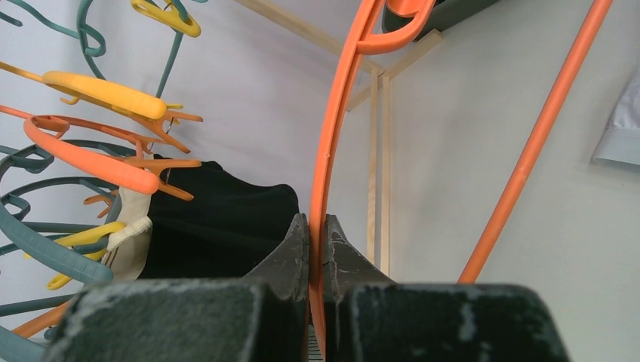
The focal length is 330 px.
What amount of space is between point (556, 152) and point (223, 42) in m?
0.583

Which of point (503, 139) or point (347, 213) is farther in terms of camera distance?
point (347, 213)

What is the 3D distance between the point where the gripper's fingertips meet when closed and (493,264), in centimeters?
31.4

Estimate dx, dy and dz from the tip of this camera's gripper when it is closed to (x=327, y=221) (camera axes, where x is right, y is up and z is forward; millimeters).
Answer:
(4, 2, -18)

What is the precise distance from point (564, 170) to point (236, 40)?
0.588 meters

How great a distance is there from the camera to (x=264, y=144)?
0.700 meters

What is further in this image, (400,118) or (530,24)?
(400,118)

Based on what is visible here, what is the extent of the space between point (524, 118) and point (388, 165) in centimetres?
23.7

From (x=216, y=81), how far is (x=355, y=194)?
1.166ft

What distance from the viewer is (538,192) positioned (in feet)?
1.172

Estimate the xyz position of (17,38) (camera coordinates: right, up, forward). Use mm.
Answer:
(-464, 219, 493)

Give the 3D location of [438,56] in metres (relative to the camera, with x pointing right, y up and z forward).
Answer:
(0.202, 0.219, 0.560)

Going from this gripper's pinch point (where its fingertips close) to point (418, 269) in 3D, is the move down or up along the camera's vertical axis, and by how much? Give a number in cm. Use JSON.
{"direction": "down", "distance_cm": 10.8}

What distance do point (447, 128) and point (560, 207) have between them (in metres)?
0.204

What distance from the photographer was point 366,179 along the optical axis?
0.633 m

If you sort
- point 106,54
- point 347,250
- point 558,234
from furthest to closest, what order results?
point 106,54 > point 558,234 > point 347,250

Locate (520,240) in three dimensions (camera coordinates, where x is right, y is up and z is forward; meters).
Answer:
(0.221, -0.065, 0.358)

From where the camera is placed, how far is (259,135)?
2.267 feet

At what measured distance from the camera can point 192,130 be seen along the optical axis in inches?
24.81

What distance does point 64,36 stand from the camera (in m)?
0.515

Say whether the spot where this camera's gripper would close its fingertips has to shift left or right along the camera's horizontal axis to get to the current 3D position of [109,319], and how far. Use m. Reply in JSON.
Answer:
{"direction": "left", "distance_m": 0.019}

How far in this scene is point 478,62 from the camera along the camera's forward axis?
481 mm

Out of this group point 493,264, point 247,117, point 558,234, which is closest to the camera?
point 558,234

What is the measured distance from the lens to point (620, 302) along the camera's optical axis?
276mm

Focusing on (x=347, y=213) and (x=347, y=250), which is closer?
(x=347, y=250)

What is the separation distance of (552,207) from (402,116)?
311mm

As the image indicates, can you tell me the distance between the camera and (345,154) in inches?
28.51
